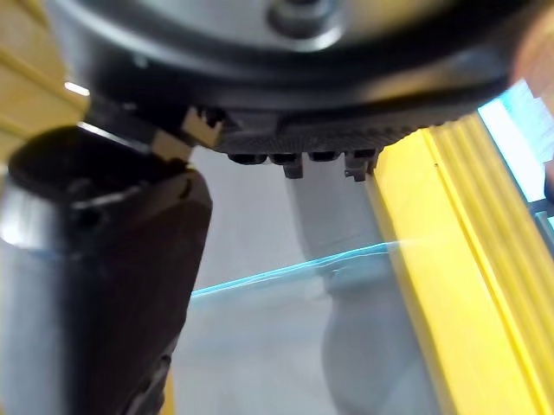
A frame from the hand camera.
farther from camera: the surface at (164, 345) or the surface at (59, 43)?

The surface at (164, 345), it's more distant.

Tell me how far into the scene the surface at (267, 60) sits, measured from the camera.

5 cm, roughly.

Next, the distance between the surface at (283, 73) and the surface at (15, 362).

About 7 cm apart.

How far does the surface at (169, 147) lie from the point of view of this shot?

I'd estimate 6 cm.

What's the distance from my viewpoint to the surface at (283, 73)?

The surface at (283, 73) sits about 5 cm away.

